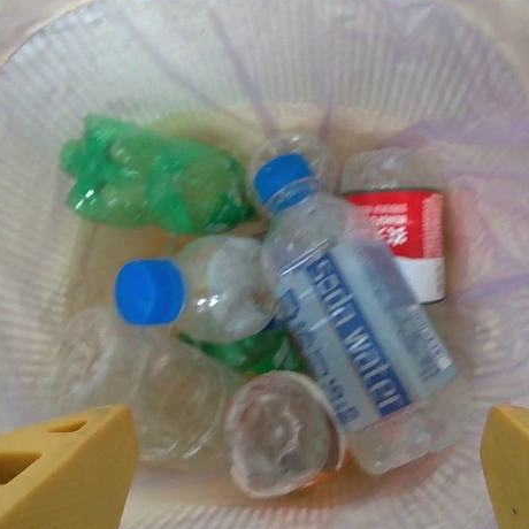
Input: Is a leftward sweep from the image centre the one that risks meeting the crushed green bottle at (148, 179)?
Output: yes
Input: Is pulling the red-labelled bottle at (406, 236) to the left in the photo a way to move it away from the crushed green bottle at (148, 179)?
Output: no
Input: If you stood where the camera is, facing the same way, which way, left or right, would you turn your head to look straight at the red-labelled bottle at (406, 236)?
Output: right
